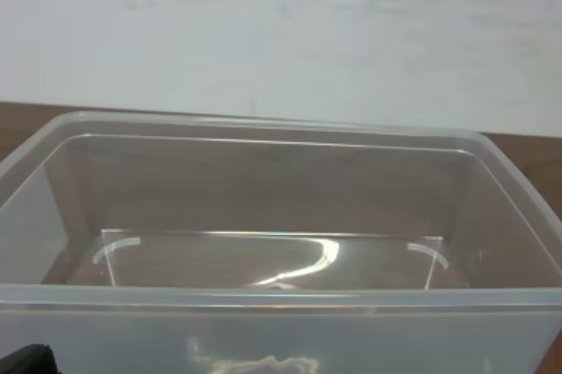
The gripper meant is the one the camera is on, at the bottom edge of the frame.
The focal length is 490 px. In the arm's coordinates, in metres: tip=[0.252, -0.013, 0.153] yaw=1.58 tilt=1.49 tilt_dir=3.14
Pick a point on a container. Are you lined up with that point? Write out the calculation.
Container: pixel (242, 262)
Going straight down, the gripper lands: below the picture
Gap right in the picture: about -0.053 m
Gap up in the picture: about 0.232 m
Picture right, in the arm's axes = (cos(yaw), sin(yaw)) = (cos(1.58), sin(1.58)) = (-0.009, 1.000)
Picture up, in the arm's axes = (-sin(yaw), cos(yaw)) = (-1.000, -0.009)
Move = gap right * picture right + gap up * picture up = -0.053 * (-0.009, 1.000) + 0.232 * (-1.000, -0.009) = (-0.232, -0.055) m
Target = tip + move = (0.252, -0.013) + (-0.232, -0.055) = (0.020, -0.068) m
Length of the move = sqrt((-0.232)^2 + (-0.055)^2) = 0.238 m
Lined up (within 0.02 m)? 0.238 >= 0.02, so no
